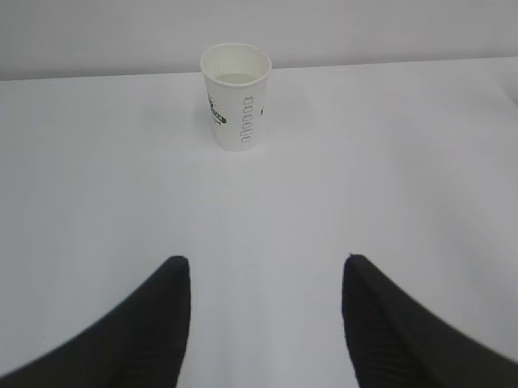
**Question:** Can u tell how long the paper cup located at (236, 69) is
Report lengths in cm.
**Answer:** I'd put the paper cup located at (236, 69) at 13.3 cm.

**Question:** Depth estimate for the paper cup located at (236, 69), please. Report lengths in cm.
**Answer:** 51.2 cm from the camera.

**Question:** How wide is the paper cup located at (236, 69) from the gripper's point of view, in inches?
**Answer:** Close to 2.6 in.

